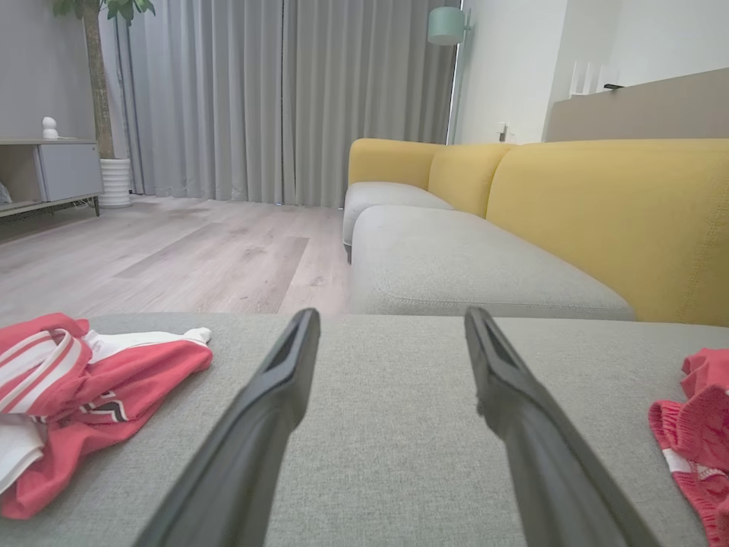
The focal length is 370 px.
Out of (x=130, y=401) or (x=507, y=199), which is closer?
(x=130, y=401)

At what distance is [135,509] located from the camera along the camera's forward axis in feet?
0.71

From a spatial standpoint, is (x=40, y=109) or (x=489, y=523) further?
(x=40, y=109)

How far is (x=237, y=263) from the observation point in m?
1.90

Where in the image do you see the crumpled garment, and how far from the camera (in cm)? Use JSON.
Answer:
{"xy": [56, 380], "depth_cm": 24.7}

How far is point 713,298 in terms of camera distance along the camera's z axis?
0.66 metres

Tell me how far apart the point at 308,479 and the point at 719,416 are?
28.5cm

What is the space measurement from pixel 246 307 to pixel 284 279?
0.32 metres

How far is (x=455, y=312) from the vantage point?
2.258 ft

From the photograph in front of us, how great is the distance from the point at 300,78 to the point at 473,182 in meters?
2.33

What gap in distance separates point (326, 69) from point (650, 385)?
371.3 centimetres

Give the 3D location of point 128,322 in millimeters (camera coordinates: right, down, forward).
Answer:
(-279, 59, 452)

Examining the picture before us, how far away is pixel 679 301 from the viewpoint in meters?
0.69

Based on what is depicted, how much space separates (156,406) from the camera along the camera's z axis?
296 mm

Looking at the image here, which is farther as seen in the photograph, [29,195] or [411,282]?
[29,195]

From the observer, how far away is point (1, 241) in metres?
1.97

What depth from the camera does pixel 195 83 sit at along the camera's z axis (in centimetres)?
341.4

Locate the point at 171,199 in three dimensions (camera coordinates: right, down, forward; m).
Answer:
(-1.760, -0.677, 3.534)
